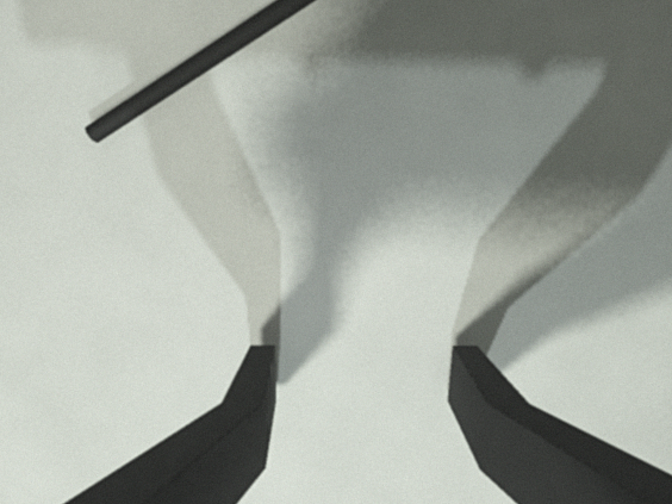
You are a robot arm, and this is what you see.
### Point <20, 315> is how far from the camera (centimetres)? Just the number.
10.2

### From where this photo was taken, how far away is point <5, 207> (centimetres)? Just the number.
9.6

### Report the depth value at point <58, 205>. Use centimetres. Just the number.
9.6

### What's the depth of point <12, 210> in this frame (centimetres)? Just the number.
9.6

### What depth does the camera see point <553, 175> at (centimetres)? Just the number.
9.5

